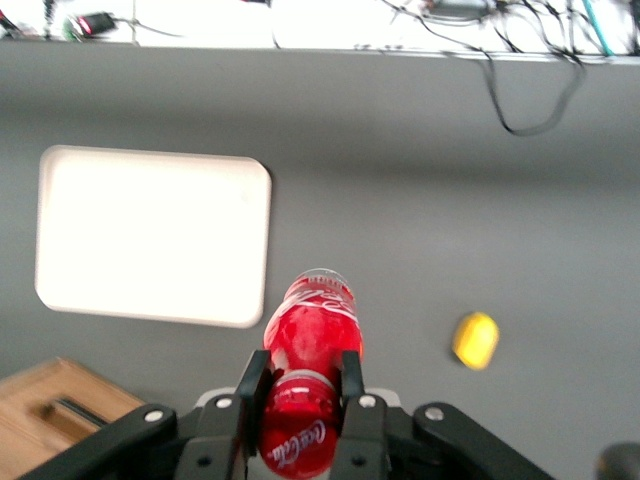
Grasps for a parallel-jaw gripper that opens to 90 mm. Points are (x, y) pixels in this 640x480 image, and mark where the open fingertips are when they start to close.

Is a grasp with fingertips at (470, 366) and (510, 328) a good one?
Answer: No

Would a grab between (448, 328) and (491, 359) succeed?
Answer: Yes

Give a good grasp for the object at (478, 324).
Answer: [[449, 326], [496, 353]]

